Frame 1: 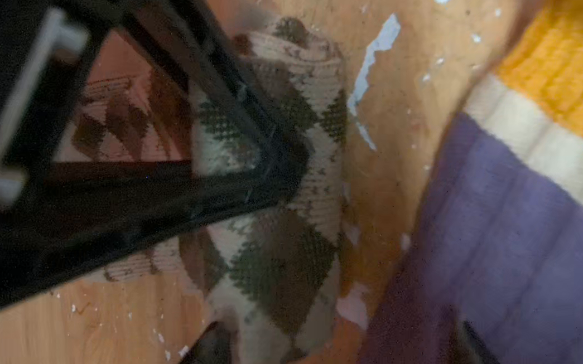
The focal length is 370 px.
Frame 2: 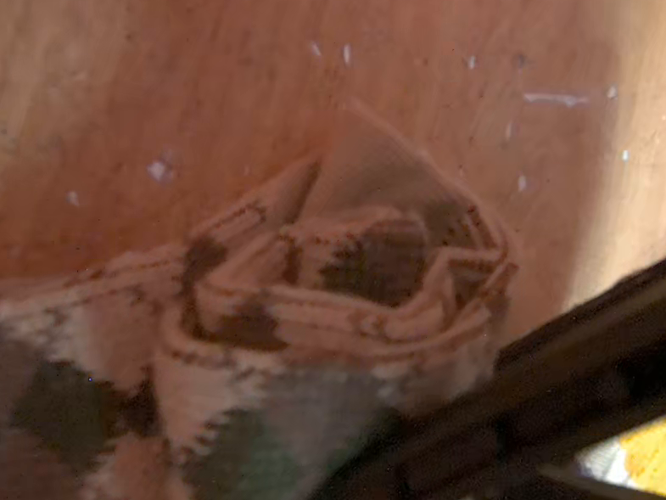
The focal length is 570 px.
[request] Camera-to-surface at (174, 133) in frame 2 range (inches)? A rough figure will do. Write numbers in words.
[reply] four inches
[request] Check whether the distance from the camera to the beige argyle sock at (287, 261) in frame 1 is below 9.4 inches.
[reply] yes
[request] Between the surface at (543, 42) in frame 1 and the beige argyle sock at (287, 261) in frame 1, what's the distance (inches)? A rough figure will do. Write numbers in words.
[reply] three inches
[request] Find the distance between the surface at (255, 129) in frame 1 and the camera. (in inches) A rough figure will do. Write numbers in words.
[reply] four inches
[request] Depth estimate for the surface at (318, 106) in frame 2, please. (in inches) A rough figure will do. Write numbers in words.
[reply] four inches
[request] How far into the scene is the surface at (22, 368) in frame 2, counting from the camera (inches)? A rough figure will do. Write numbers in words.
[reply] three inches
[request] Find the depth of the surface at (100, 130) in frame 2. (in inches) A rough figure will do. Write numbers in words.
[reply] three inches
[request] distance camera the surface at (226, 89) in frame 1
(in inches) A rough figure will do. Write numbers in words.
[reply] three inches
